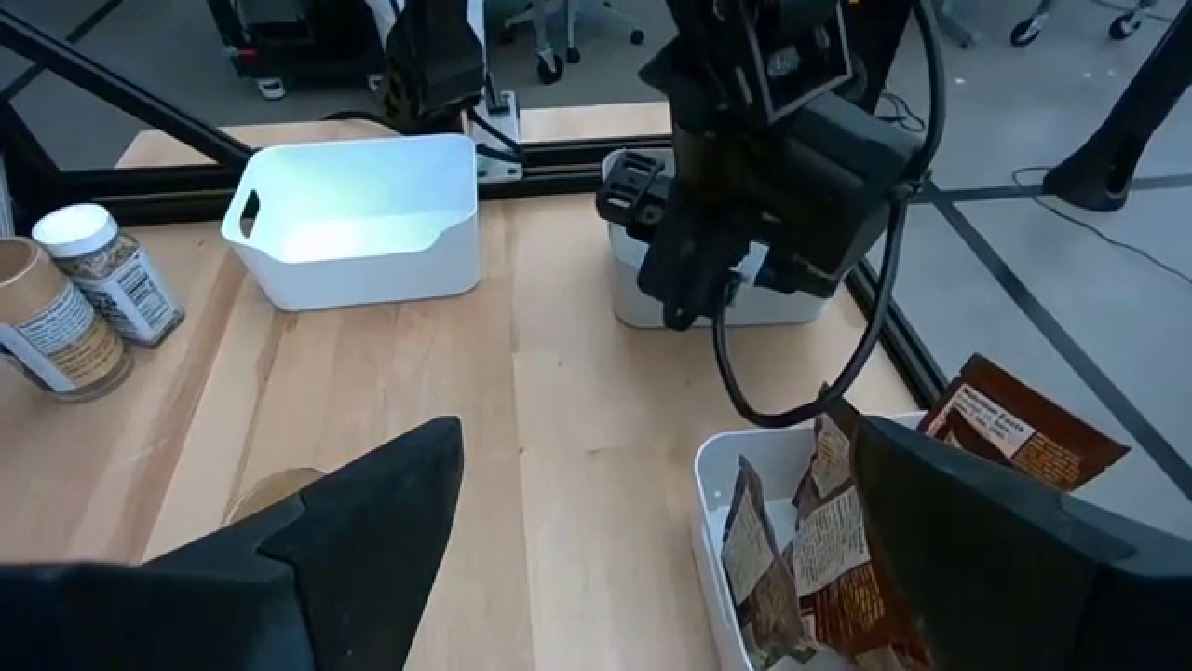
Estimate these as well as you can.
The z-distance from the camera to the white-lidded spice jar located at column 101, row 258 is 423 mm.
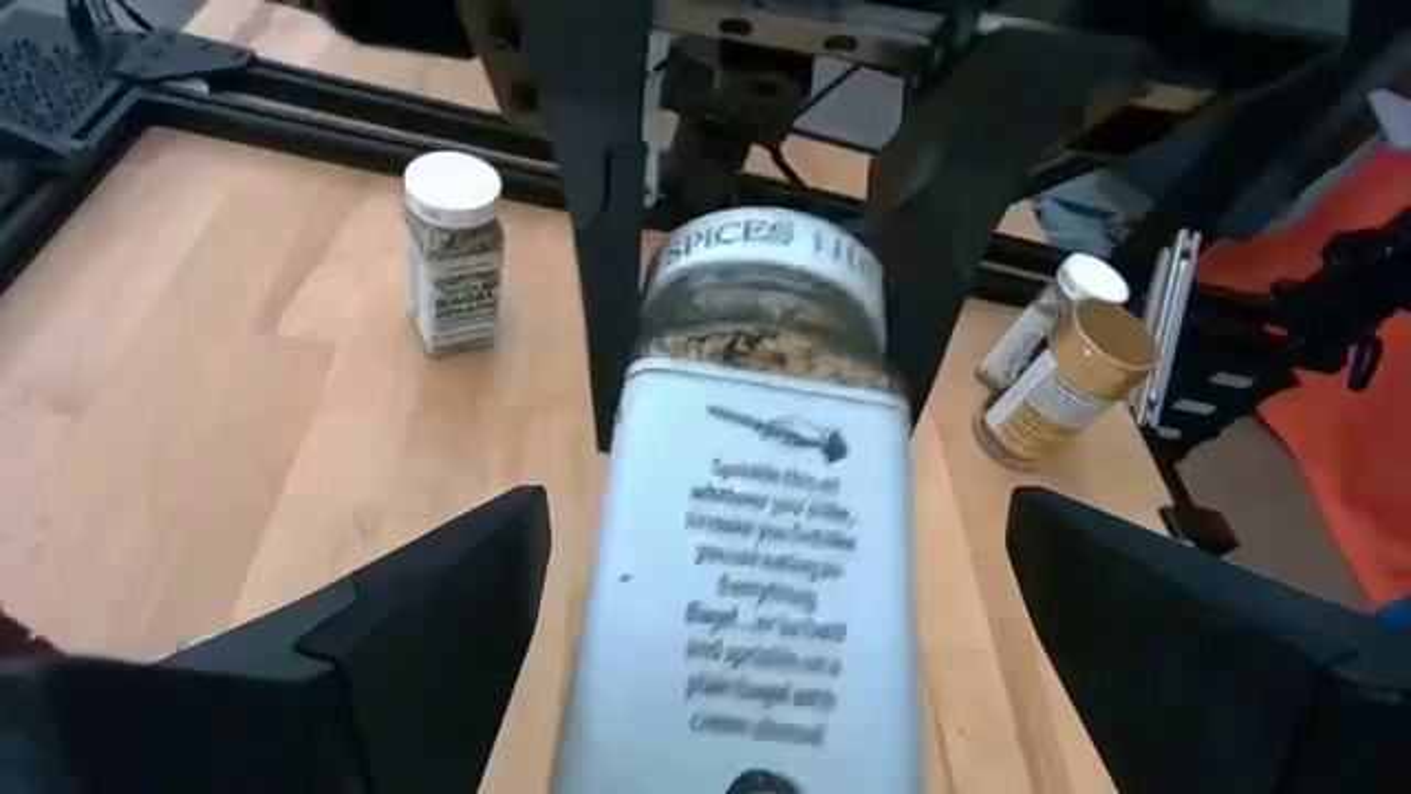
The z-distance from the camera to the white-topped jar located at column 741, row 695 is 78 mm.
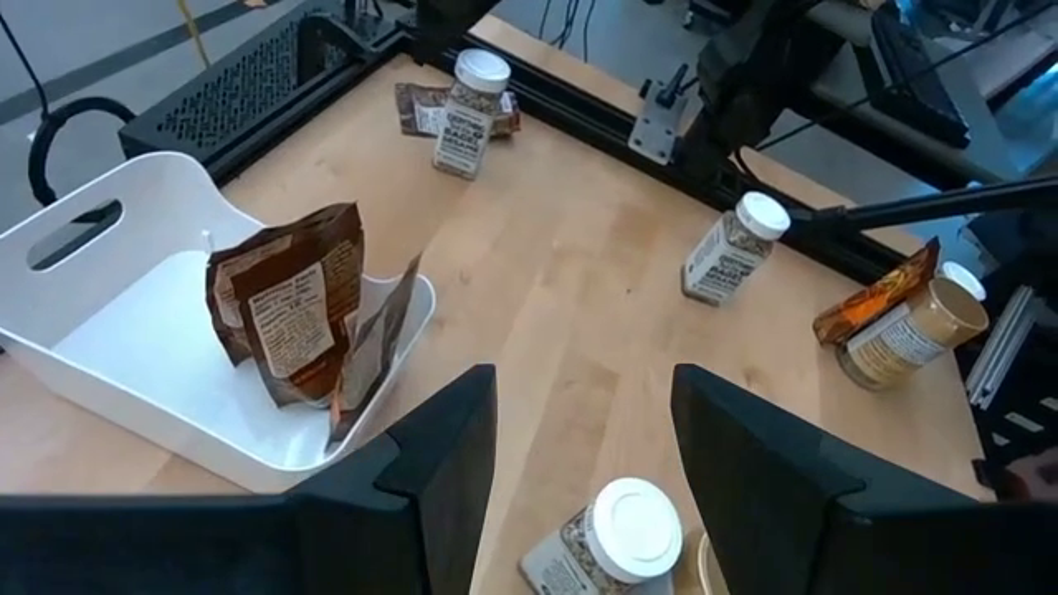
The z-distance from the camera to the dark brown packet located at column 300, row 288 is 266 mm.
